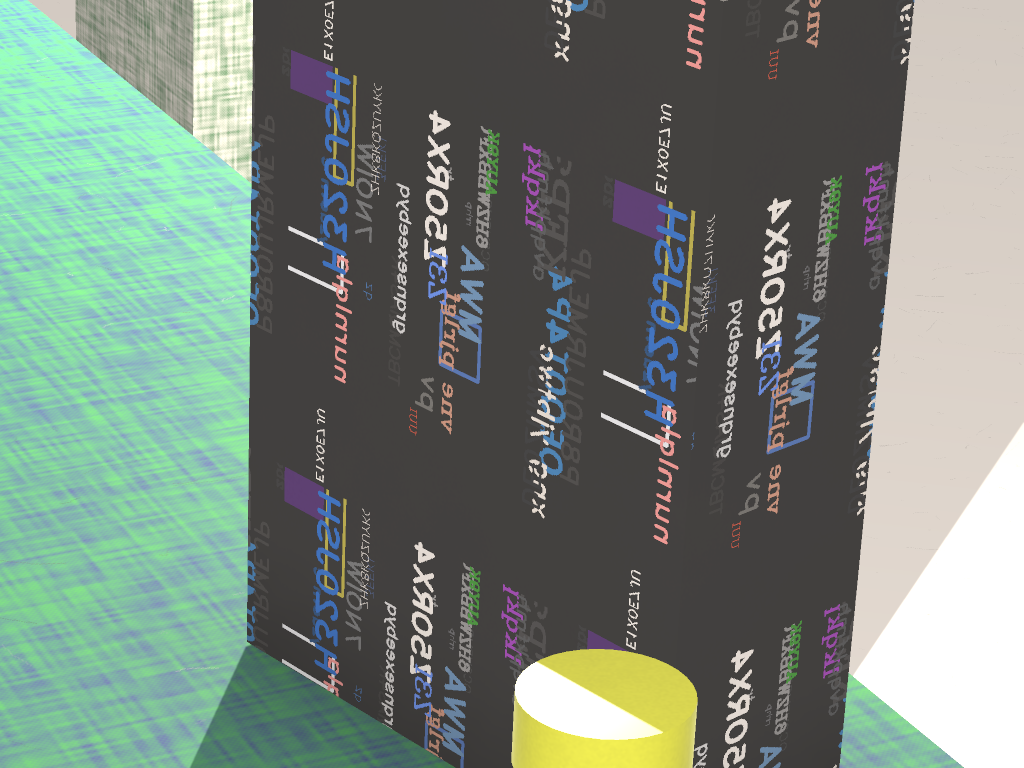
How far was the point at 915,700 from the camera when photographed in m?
2.446

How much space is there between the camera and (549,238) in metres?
0.688

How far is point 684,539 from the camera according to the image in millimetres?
680

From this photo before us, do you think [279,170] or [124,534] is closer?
[279,170]

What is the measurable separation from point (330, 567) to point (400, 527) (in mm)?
33

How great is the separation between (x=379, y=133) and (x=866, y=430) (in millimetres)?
130

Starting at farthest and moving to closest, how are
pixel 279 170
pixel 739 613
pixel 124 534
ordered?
1. pixel 124 534
2. pixel 279 170
3. pixel 739 613

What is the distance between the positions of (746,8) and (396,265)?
0.128 metres

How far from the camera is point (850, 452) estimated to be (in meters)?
0.712

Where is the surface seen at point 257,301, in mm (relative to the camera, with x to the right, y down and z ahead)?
(-62, -20, 774)

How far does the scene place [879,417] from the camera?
2932 millimetres

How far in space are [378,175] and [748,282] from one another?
0.342 feet

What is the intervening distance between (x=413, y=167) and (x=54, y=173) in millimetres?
434

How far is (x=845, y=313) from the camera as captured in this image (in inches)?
27.30

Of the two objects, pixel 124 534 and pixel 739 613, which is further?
pixel 124 534

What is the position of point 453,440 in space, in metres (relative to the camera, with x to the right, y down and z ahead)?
(-0.014, 0.013, 0.731)

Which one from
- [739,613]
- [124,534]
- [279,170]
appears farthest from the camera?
[124,534]

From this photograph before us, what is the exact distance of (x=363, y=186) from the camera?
0.732 meters

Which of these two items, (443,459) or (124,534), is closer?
(443,459)

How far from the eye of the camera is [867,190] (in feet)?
2.245

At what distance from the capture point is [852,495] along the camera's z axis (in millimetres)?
718

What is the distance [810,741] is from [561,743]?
0.796 feet

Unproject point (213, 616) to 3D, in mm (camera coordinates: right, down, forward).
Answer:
(-78, 61, 828)
